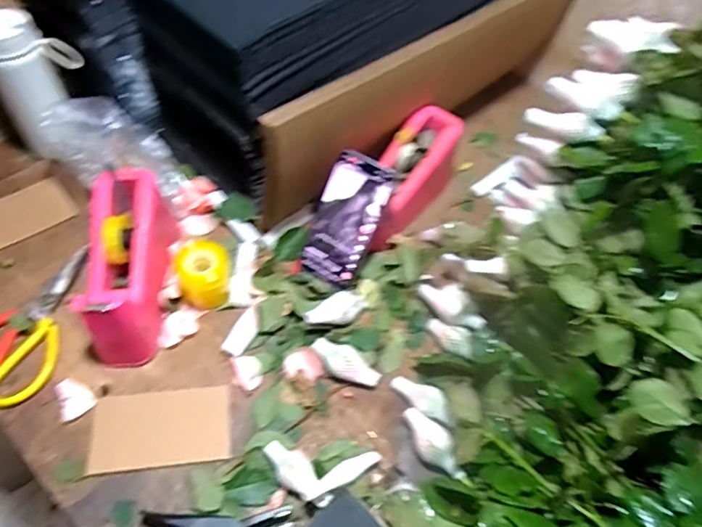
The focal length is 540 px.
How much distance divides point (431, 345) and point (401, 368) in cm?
4.7

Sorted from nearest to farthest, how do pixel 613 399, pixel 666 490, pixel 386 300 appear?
pixel 666 490 → pixel 613 399 → pixel 386 300

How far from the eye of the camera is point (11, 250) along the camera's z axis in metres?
0.682

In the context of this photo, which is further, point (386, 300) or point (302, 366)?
point (386, 300)

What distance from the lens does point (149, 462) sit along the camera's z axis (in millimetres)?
557

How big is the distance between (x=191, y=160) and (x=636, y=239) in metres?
0.599

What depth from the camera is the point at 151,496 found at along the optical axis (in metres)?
0.542

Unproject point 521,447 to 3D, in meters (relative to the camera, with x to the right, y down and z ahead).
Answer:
(0.177, 0.190, 0.559)

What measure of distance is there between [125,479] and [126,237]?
25.7 centimetres

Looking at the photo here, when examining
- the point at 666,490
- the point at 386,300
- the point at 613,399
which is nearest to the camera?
the point at 666,490

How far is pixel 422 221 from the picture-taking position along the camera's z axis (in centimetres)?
77.7

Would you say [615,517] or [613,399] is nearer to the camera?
[615,517]

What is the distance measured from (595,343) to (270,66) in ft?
1.453

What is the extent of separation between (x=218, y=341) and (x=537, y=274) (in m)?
0.376

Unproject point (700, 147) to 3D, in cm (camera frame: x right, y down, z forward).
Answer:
(36.0, -11.9, 55.5)

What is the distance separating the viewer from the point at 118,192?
2.080ft

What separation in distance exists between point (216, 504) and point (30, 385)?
0.813 feet

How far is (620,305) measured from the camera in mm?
527

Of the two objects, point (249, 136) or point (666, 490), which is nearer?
point (666, 490)

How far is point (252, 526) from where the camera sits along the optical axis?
0.513 meters

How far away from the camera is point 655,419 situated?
469mm

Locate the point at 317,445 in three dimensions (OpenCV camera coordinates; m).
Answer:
(-0.036, 0.193, 0.574)

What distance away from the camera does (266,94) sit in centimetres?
60.5
